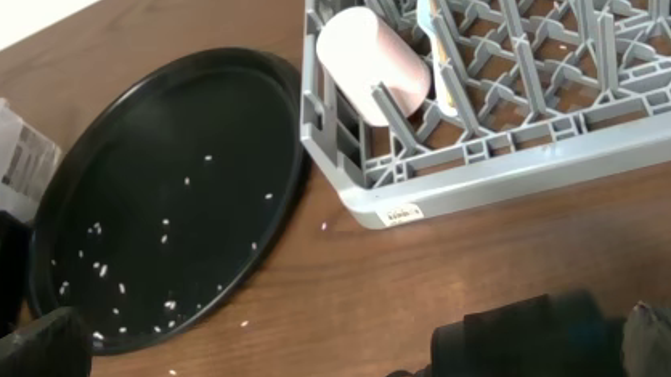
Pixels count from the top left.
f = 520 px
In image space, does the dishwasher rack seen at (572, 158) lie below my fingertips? no
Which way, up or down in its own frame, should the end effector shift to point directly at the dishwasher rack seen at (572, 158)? down
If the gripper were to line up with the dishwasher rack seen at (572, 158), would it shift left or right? right
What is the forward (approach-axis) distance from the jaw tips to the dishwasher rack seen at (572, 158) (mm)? 255
